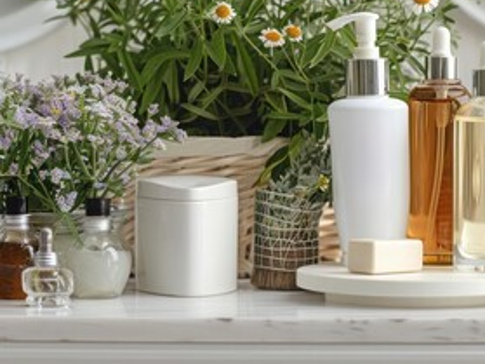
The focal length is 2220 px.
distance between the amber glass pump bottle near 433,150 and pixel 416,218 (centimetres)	6
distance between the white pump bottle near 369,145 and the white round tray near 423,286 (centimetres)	14
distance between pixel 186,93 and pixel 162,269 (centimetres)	21
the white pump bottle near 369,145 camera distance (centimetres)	190
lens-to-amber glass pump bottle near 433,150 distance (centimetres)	193
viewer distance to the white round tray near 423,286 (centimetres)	183
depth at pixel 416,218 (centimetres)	194
